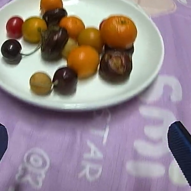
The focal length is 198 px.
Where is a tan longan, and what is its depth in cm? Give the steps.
Pixel: (40, 83)
Opposite edges: (29, 83), (51, 83)
Span in the image = 51 - 29 = 22 px
Physical span ≈ 2.4 cm
Depth = focal length · physical span / span in the image = 198 · 2.4 / 22 = 21.6 cm
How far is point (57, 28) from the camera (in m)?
0.240
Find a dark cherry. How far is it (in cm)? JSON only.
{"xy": [65, 80], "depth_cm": 20.7}
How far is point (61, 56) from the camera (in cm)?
26.3
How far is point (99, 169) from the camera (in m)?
0.173
